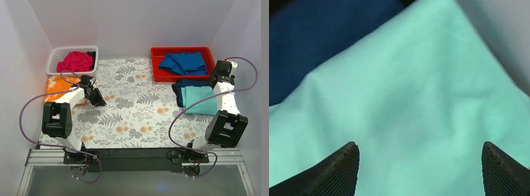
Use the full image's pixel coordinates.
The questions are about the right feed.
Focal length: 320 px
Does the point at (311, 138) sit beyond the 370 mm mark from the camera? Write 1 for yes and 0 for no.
0
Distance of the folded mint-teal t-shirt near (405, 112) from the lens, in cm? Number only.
24.2
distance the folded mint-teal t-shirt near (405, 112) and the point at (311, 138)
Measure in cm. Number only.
7.2
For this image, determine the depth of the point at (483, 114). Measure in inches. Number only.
9.8
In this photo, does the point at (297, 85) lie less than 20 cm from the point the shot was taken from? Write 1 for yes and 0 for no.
0
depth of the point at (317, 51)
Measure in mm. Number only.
271
